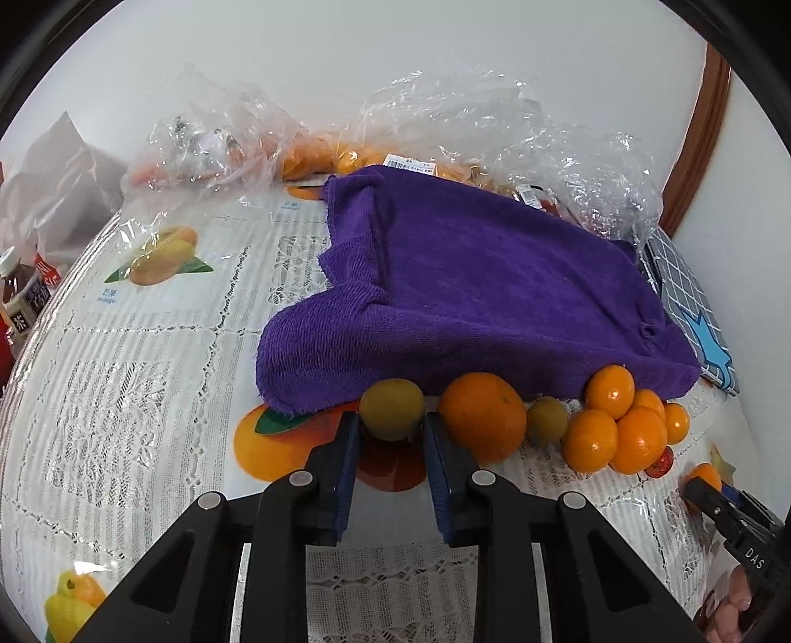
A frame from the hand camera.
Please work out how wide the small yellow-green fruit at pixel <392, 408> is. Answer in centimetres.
2.6 centimetres.
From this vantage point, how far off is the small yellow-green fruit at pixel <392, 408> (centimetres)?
11.5 centimetres.
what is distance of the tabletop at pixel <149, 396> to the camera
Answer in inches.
4.4 inches.
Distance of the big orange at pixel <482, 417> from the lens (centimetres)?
11.5 centimetres.
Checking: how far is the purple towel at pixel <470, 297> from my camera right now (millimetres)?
201 millimetres.
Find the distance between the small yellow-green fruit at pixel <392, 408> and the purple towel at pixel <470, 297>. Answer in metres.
0.116 metres.
